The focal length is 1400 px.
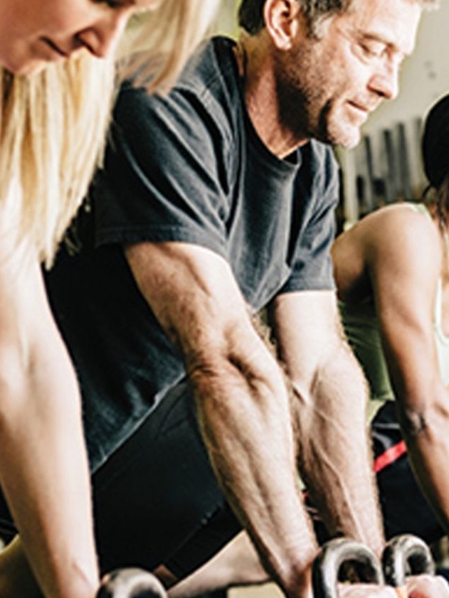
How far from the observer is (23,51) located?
4.27 feet

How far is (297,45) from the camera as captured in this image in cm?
221

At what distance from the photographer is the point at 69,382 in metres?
1.45

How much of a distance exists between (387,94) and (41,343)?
974 mm

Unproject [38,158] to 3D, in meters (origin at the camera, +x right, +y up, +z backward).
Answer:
(-0.19, 0.14, -1.45)

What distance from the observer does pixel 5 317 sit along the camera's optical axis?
1.45 m

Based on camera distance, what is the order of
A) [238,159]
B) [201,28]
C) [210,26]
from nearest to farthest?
[201,28]
[210,26]
[238,159]

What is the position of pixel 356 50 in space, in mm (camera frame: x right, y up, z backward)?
(206, 387, -2186)

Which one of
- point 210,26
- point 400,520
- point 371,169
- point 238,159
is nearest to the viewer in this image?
point 210,26

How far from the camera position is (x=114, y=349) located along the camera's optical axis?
216 centimetres

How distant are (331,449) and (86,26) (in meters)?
1.16

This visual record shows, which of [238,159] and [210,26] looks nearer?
[210,26]

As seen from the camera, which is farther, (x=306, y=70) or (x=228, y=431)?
(x=306, y=70)

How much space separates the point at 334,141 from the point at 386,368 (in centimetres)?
79

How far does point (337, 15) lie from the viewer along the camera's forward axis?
2.20 metres

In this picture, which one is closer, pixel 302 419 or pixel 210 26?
pixel 210 26

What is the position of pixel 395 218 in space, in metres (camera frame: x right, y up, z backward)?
(0.33, 0.15, -2.69)

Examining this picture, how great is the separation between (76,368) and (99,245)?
0.78 ft

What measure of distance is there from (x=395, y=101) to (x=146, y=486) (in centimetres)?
412

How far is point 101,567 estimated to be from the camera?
256 cm

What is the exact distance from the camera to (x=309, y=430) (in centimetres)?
232

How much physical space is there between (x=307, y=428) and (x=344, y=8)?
0.68m

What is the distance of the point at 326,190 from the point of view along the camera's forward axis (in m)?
2.40
